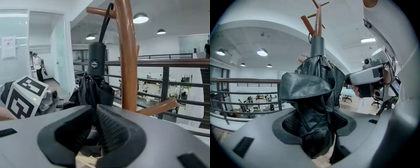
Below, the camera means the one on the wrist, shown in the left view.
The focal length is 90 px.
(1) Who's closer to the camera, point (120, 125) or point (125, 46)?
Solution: Point (120, 125) is closer.
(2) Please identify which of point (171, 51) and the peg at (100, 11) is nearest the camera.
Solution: The peg at (100, 11) is nearer the lens.
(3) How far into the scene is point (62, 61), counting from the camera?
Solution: Approximately 92.0 inches.
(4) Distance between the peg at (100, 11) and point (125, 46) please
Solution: My estimate is 4.2 inches.
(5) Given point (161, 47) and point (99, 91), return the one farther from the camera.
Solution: It's point (161, 47).
